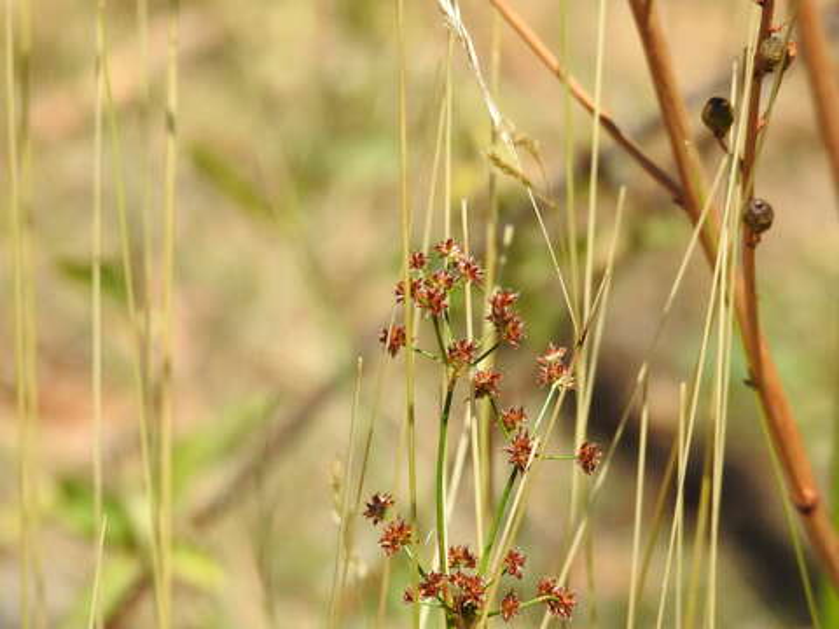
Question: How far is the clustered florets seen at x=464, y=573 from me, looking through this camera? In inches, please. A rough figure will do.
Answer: Maybe 20 in.

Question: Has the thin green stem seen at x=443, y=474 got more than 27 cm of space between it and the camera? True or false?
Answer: True

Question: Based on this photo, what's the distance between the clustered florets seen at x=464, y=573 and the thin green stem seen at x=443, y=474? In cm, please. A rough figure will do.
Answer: Close to 3 cm.

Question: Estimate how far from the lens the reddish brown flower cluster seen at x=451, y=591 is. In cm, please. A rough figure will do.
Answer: Approximately 51 cm.

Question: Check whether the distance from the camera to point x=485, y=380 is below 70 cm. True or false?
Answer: True

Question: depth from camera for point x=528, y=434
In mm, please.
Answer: Maybe 510 mm.

